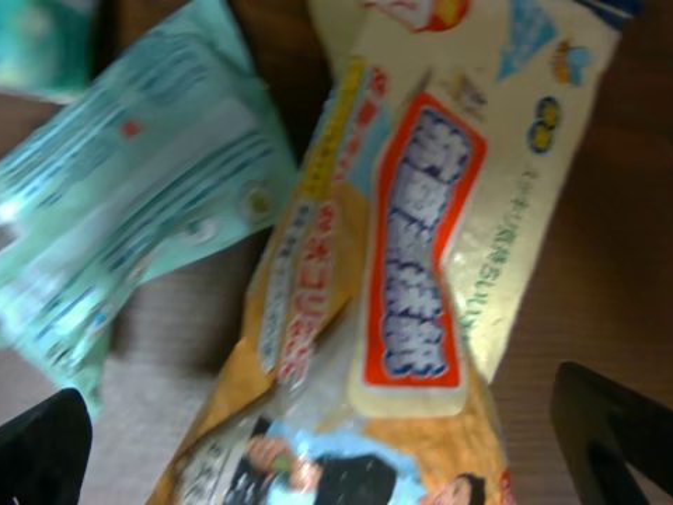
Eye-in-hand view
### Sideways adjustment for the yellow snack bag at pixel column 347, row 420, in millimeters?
11 to the right

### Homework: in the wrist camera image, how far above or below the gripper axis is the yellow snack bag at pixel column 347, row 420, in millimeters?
14 down

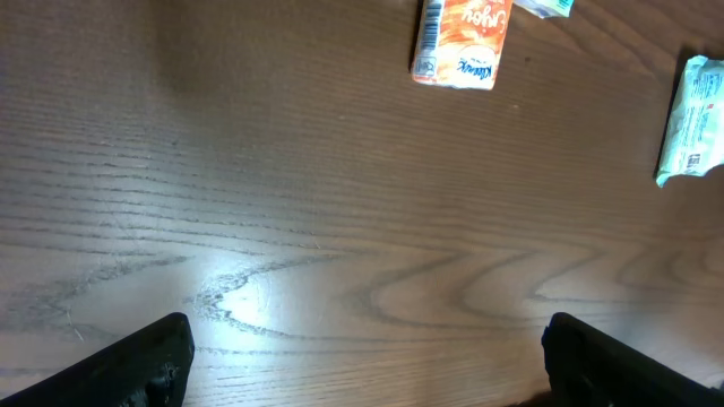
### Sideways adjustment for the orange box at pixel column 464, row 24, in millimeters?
61 to the right

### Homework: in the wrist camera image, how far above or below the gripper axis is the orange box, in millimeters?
73 up

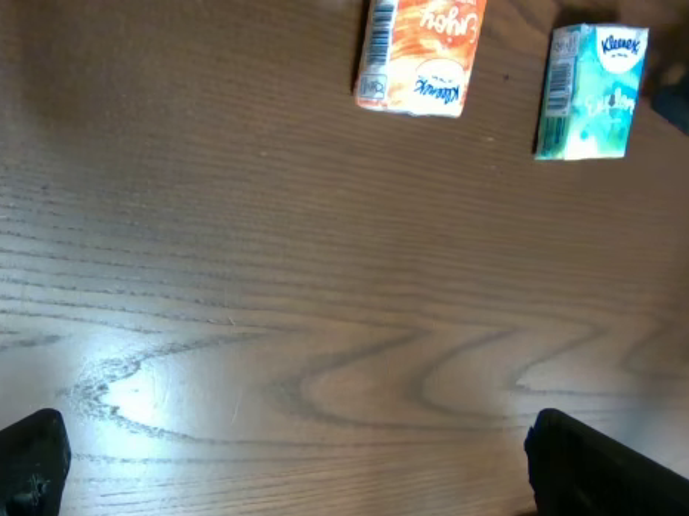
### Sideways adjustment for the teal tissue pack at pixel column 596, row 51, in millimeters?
184 to the right

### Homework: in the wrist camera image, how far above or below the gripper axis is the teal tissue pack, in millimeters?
63 up

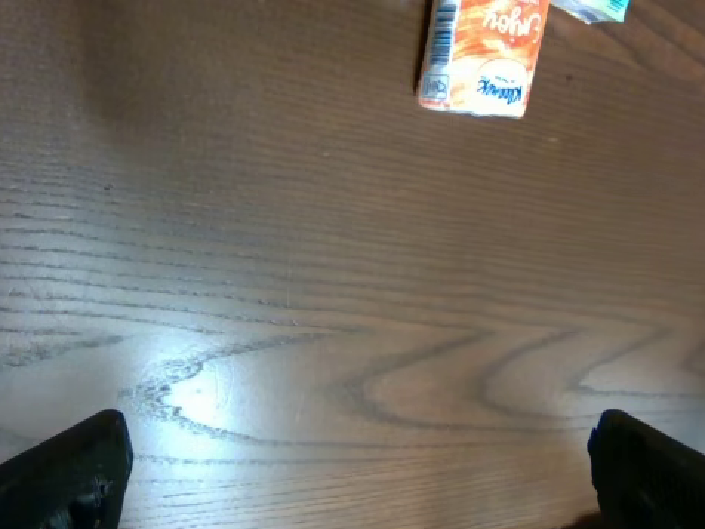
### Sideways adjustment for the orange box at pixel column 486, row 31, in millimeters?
61 to the right

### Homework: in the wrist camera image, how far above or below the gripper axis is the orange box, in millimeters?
73 up

